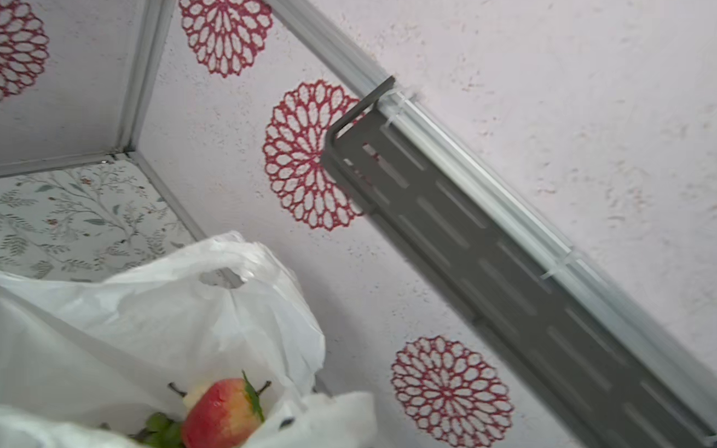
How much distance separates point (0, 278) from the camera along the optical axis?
0.209 meters

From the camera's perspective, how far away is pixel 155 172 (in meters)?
0.729

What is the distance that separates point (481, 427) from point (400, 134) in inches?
15.90

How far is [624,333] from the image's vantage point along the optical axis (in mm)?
406

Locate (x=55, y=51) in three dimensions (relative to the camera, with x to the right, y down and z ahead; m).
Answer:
(-0.486, -0.259, 0.530)

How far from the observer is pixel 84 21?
21.07 inches

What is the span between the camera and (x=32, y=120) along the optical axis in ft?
1.861

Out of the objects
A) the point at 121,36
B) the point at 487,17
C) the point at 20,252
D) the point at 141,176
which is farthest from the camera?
the point at 141,176

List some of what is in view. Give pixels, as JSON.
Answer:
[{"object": "strawberry", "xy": [222, 419]}]

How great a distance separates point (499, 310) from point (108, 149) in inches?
31.23

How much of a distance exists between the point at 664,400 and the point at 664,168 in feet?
0.691

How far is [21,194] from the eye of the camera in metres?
0.515

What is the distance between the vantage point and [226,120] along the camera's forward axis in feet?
2.007

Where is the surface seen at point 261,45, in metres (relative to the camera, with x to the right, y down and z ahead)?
(-0.150, -0.253, 0.546)

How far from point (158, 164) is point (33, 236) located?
281 millimetres

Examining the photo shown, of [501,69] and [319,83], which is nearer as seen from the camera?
[501,69]

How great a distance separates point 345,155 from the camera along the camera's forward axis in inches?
16.99

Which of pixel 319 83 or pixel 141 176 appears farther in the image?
pixel 141 176
